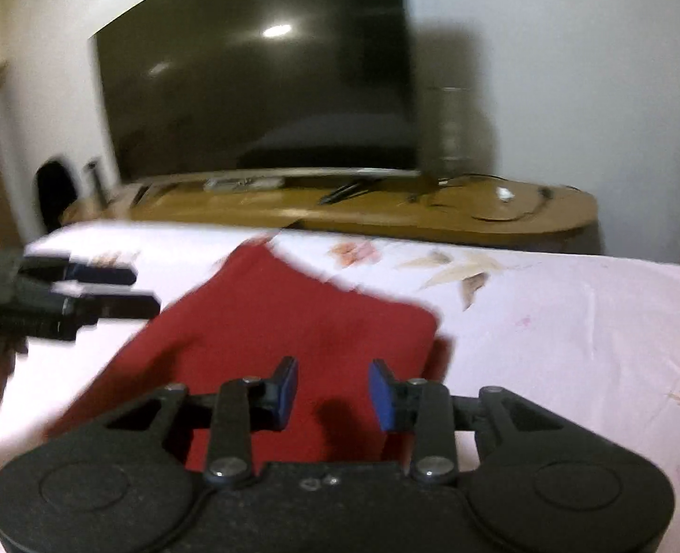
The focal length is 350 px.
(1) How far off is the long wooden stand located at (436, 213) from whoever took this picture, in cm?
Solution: 76.2 centimeters.
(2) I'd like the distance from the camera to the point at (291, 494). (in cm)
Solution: 4.9 centimeters.
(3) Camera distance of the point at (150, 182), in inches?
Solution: 45.2 inches.
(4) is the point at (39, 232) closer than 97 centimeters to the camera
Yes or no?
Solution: No.
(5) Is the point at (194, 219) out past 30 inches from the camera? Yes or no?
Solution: Yes.
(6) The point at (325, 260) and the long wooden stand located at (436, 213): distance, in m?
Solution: 0.436 meters.
